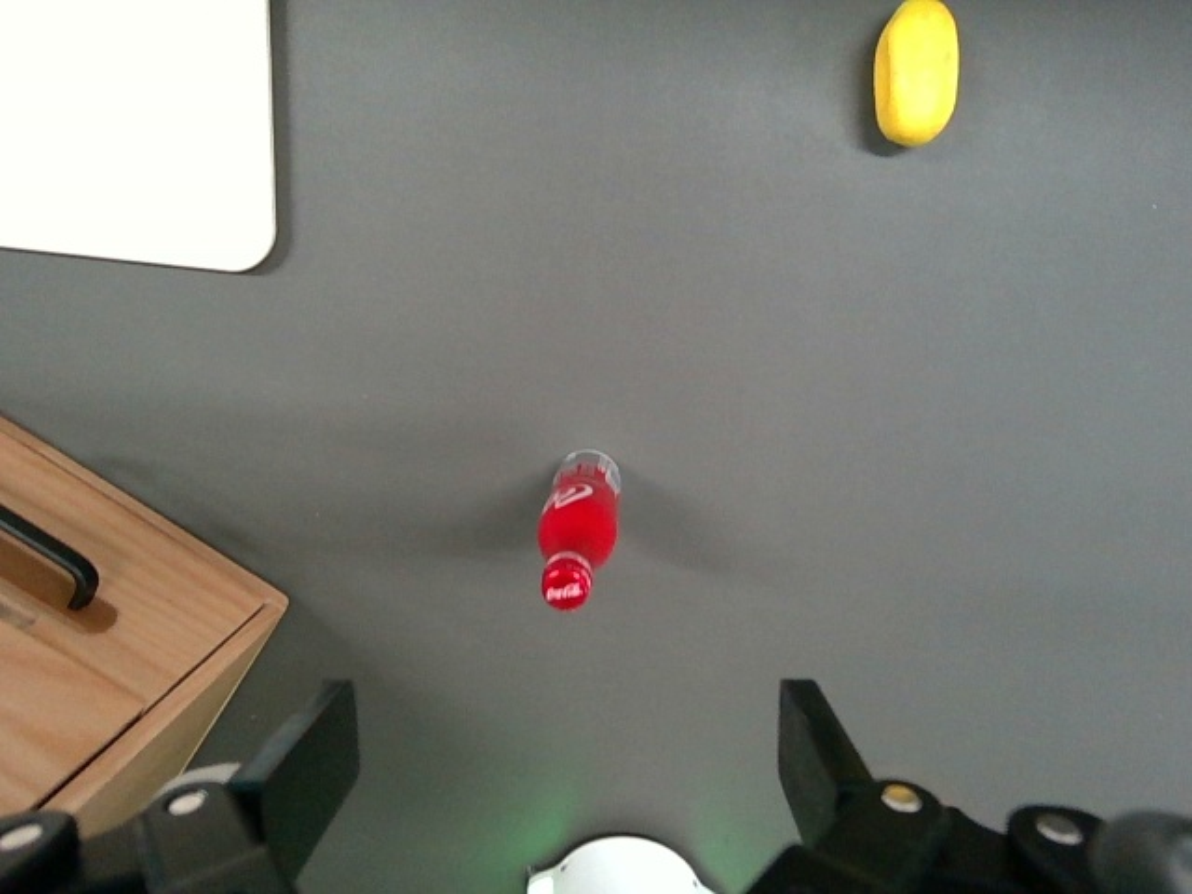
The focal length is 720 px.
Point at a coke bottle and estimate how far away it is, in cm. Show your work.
Location: (578, 526)
Edge pixels: (539, 527), (615, 533)
Apparent size = sqrt((615 - 539)**2 + (533 - 527)**2) = 76 px
Physical size ~ 4.9 cm
Depth = focal length * physical size / apparent size = 720 * 4.9 / 76 = 46.4 cm
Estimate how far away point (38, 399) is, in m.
0.576
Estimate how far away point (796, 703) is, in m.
0.128
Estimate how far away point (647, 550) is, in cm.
59.3
